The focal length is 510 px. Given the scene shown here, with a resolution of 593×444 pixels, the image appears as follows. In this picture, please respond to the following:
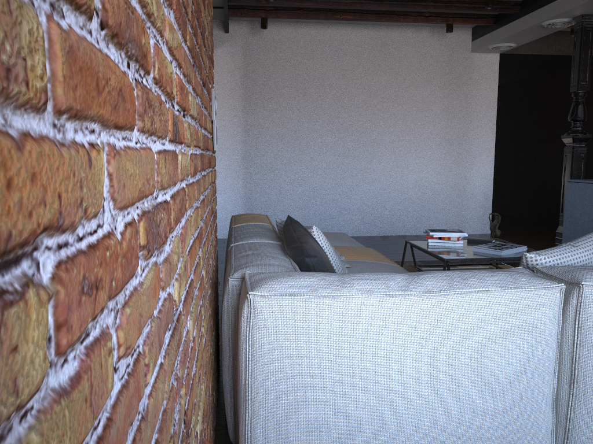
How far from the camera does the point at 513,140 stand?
9.29m

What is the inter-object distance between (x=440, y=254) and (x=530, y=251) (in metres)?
0.66

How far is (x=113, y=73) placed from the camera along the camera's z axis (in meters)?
0.39

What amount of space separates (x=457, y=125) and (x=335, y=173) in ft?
5.79

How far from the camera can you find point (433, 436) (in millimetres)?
1583

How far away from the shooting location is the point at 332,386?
5.01 feet

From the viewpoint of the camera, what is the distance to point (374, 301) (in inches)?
61.6

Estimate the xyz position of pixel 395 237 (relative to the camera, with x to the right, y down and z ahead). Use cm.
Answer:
(131, 16, 679)

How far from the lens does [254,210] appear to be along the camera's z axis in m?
6.68

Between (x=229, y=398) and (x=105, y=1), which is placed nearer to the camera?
(x=105, y=1)

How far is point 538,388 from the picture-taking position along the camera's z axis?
164 centimetres

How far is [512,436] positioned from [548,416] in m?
0.14

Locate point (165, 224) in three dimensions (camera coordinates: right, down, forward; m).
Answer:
(-0.17, 0.00, 0.67)

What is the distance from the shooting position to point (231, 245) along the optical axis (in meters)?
2.44

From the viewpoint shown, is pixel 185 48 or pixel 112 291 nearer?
pixel 112 291

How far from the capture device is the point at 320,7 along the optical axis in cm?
581

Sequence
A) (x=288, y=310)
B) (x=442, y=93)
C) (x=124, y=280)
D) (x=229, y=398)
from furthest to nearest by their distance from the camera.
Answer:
(x=442, y=93) > (x=229, y=398) > (x=288, y=310) > (x=124, y=280)

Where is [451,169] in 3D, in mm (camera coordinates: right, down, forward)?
(2088, -759, 6922)

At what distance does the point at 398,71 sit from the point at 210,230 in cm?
546

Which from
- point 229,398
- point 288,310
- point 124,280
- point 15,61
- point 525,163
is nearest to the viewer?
point 15,61

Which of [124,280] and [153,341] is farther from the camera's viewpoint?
[153,341]

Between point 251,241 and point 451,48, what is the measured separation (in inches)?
211

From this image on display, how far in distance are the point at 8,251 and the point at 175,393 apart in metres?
0.59
